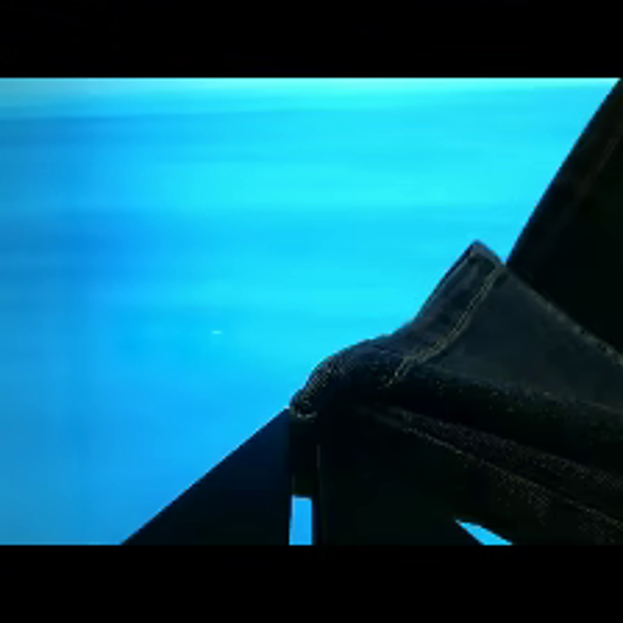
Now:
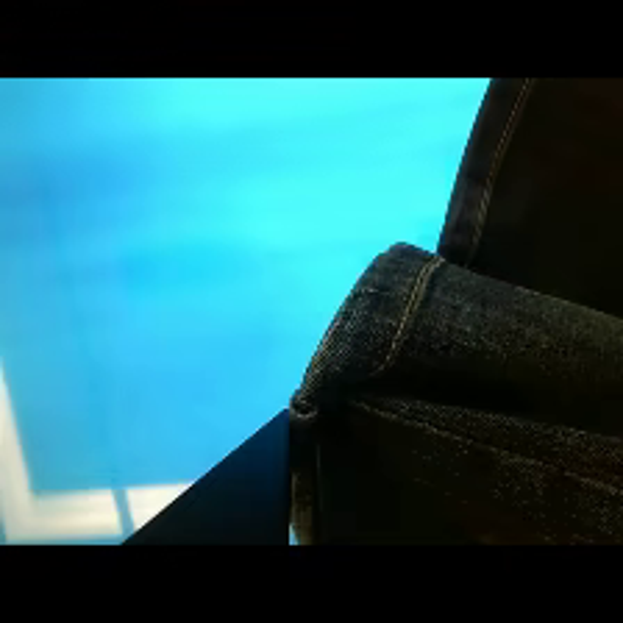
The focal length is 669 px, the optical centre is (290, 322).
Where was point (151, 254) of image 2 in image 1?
[230, 297]
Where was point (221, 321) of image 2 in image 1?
[280, 365]
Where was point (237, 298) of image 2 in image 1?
[299, 348]
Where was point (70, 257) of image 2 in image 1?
[156, 288]
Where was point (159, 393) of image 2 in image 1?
[210, 421]
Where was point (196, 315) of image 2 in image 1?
[258, 357]
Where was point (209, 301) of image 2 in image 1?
[273, 346]
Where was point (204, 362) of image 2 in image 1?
[257, 399]
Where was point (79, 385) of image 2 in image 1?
[136, 401]
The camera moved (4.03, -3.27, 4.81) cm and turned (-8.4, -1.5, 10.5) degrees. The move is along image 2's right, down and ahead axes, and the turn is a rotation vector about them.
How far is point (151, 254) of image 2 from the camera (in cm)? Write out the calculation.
In image 1: (230, 297)
Lens distortion: small
Corrected for the turn = (230, 297) rotated by (8.4, 1.5, -10.5) degrees = (234, 208)
Parallax in x = 234 - 151 = 83 px
Pixels from centre = 234 - 290 = -56 px
Depth = (focal length * move right - pixels from centre * move ahead) / parallax = (669 * 4.03 - (-56) * 4.81) / 83 = (2696.07 - (-269.36)) / 83 = 2965.43 / 83 = 35.7 cm
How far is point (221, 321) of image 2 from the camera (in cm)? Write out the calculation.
In image 1: (280, 365)
Lens distortion: small
Corrected for the turn = (280, 365) rotated by (8.4, 1.5, -10.5) degrees = (296, 267)
Parallax in x = 296 - 221 = 75 px
Pixels from centre = 296 - 290 = 6 px
Depth = (focal length * move right - pixels from centre * move ahead) / parallax = (669 * 4.03 - 6 * 4.81) / 75 = (2696.07 - 28.86) / 75 = 2667.21 / 75 = 35.6 cm
